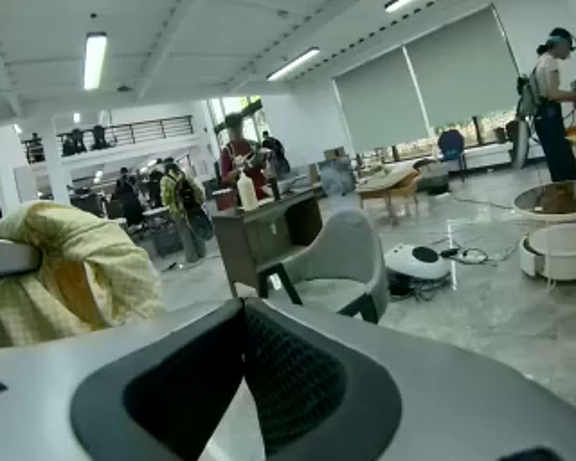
Prompt: Is the distance from the camera to the spot at (324,89) greater than the distance to the spot at (400,272)? Yes or no?
Response: Yes.

Prompt: Distance from camera: which is greater, the spot at (258,125) or the spot at (382,193)?
Response: spot at (258,125)

Prompt: If I'm looking through this camera, how far away is the spot at (8,69) in metres? No need to be exact. Leave out the unit.
Response: 1.7

Prompt: Give me the range from the camera to the spot at (494,258). Use metres. No need to be exact. Leave out the unit.
Response: 1.8

Prompt: distance from the spot at (382,193) to the spot at (123,6) in metres? No need to be exact. Leave out the unit.
Response: 3.3

Prompt: Along the viewing direction, how far away is the spot at (123,6) in metres? No need to be exact. Leave out the unit.
Response: 1.7

